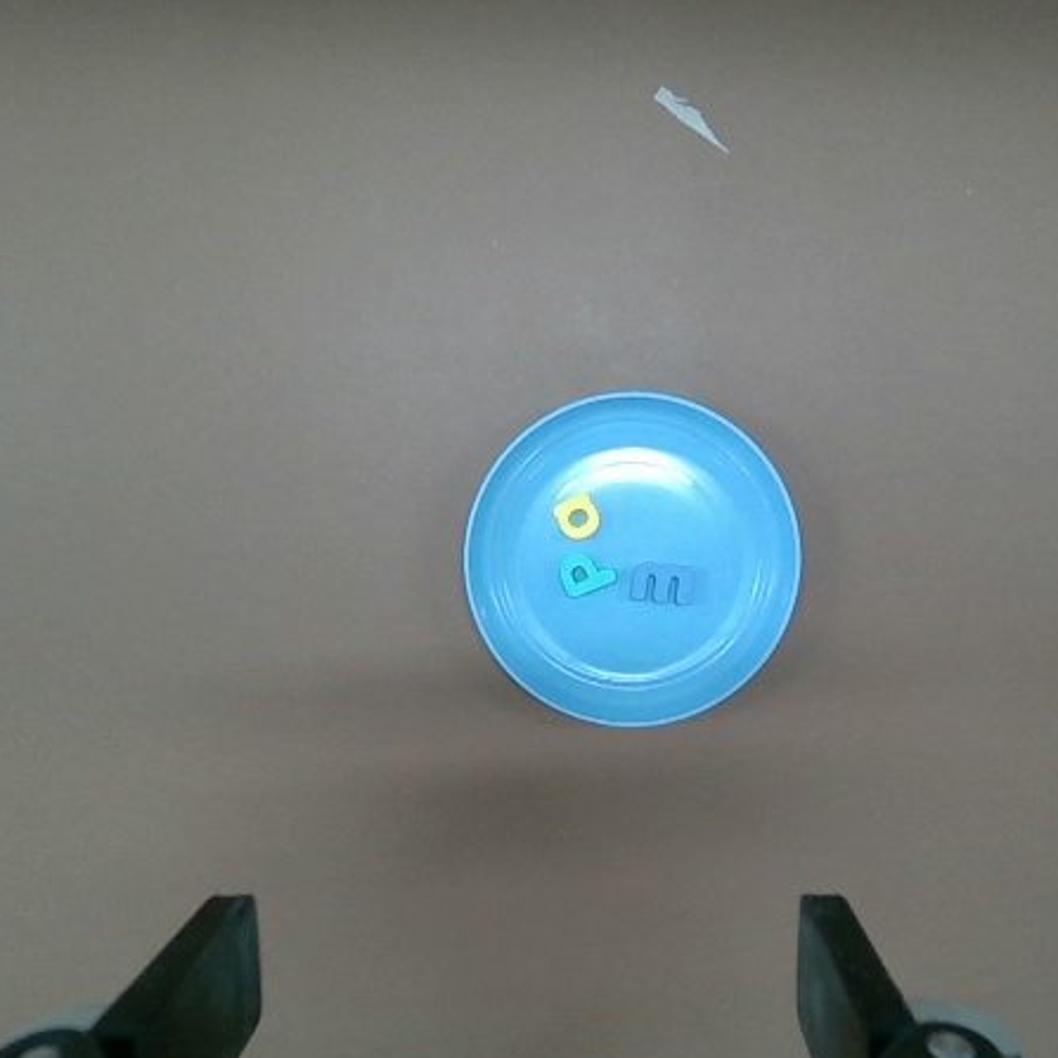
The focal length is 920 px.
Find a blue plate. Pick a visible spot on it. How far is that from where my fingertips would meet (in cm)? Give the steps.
Where the fingertips would meet: at (532, 915), depth ≈ 16.4 cm
Blue plate: at (633, 533), depth ≈ 55.9 cm
Ahead = object depth - fingertip depth = 55.9 - 16.4 = 39.5 cm
Right of the fingertips ≈ 3.7 cm
Down from the fingertips ≈ -8.4 cm
Straight-line distance = √(ahead² + right² + down²) = √(39.5² + 3.7² + (-8.4)²) = 40.6 cm
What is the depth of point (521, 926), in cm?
58.5
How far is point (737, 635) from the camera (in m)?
0.559
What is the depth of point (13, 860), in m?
0.574
